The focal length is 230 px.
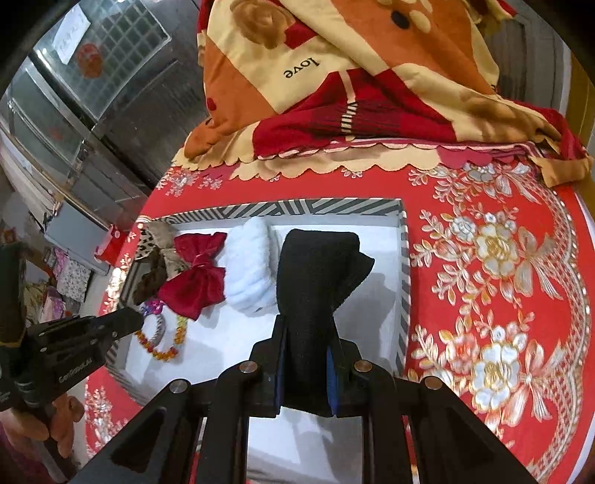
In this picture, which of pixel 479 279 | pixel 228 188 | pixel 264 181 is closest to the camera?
pixel 479 279

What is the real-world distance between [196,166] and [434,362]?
0.462m

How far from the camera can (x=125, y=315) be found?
0.543 ft

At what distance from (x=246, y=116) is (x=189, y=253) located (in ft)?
0.822

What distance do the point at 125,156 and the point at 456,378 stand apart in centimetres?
136.3

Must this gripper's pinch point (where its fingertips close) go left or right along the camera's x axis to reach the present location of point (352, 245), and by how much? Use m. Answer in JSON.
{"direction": "right", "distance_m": 0.028}

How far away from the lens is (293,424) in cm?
14.8

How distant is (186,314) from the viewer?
0.634 feet

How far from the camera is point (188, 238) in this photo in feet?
0.802

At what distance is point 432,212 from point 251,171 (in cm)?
23.7

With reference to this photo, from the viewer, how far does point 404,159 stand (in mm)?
220

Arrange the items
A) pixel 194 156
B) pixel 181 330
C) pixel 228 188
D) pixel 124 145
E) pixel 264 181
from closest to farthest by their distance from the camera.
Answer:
1. pixel 181 330
2. pixel 264 181
3. pixel 228 188
4. pixel 194 156
5. pixel 124 145

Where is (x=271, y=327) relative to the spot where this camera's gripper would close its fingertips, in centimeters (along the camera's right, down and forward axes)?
(-2.6, 1.7, 6.2)

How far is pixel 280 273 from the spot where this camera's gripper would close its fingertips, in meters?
0.035

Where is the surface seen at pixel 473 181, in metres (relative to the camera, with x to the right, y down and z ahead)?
(0.185, -0.088, 0.181)

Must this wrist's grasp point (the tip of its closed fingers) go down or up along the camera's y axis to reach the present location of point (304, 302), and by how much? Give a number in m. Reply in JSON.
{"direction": "up", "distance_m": 0.019}

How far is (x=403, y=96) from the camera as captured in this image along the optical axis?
218 mm

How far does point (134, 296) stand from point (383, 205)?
0.310 metres

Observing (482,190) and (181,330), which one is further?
(181,330)

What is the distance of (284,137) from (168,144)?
74.0cm

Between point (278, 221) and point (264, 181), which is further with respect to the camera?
point (264, 181)

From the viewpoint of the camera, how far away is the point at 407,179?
211 millimetres

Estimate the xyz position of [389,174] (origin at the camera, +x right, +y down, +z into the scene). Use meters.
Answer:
(0.097, -0.098, 0.221)

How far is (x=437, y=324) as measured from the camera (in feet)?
0.484

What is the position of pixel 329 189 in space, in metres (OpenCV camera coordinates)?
(0.032, -0.082, 0.240)

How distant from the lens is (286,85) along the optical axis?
0.280m
